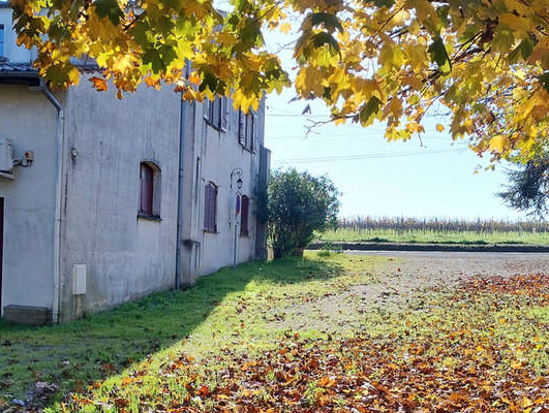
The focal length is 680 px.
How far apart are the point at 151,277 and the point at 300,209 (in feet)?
38.9

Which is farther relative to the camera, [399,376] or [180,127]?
[180,127]

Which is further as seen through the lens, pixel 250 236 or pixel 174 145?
pixel 250 236

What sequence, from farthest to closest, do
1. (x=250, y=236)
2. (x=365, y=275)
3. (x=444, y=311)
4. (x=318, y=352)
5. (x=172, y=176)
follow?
(x=250, y=236) → (x=365, y=275) → (x=172, y=176) → (x=444, y=311) → (x=318, y=352)

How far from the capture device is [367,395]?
6.47 m

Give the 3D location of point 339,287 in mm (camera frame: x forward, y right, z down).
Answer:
(17616, 1713, 2143)

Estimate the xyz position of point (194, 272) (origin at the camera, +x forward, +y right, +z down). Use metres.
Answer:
(18.41, -2.16, 1.81)

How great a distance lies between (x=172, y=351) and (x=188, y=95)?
4.86 meters

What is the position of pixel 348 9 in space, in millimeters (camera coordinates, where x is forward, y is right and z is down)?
(3935, 423, -1104)

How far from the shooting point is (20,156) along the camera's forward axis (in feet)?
39.7

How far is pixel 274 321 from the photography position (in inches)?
472

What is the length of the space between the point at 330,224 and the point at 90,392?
21.7 meters

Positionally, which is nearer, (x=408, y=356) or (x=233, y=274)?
(x=408, y=356)

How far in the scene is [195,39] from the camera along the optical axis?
476 centimetres

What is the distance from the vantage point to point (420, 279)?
19.4 metres

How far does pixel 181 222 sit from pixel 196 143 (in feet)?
7.72

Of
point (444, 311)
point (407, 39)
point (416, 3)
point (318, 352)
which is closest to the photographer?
point (416, 3)

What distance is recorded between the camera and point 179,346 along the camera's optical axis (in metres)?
9.61

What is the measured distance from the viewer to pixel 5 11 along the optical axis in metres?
13.8

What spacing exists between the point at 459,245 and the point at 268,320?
27.9 metres

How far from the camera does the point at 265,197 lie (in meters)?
27.3

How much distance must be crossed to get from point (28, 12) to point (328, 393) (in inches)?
169

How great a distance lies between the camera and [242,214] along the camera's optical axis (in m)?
25.7
